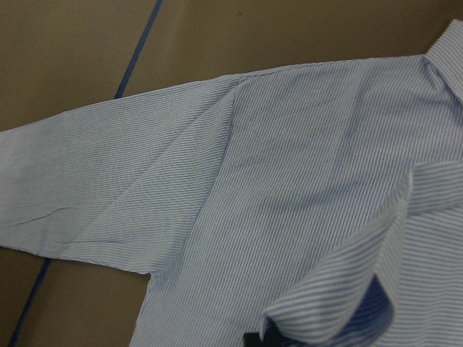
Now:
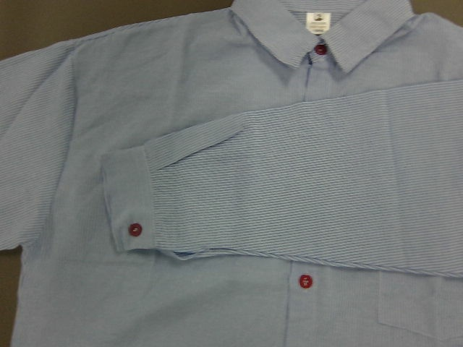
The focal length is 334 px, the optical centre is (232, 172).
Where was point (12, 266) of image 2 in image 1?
[138, 290]
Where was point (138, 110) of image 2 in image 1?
[292, 158]
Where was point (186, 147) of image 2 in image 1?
[340, 211]
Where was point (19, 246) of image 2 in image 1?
[149, 274]
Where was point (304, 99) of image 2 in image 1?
out of view
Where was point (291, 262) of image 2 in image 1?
out of view
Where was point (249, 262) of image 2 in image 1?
out of view
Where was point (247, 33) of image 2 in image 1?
[444, 88]
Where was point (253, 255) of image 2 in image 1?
out of view
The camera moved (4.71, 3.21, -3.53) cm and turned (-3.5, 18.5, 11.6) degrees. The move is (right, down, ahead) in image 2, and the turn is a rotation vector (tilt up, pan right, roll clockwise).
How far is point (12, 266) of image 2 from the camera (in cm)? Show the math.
Match in image 1: (138, 290)
Lens distortion: small
With the camera's turn undone = (138, 290) rotated by (3.5, -18.5, -11.6) degrees = (39, 313)
Shift in y = 313 - 266 = 47 px
Pixels from centre = 313 - 172 = 141 px
Depth = (focal length * move down - pixels from centre * move ahead) / shift = (334 * 3.21 - 141 * (-3.53)) / 47 = (1072.14 - (-497.73)) / 47 = 1569.87 / 47 = 33.4 cm
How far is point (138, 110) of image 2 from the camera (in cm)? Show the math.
Match in image 1: (292, 158)
Lens distortion: small
With the camera's turn undone = (292, 158) rotated by (3.5, -18.5, -11.6) degrees = (178, 137)
Shift in x = 178 - 138 = 40 px
Pixels from centre = 178 - 232 = -54 px
Depth = (focal length * move right - pixels from centre * move ahead) / shift = (334 * 4.71 - (-54) * (-3.53)) / 40 = (1573.14 - 190.62) / 40 = 1382.52 / 40 = 34.6 cm
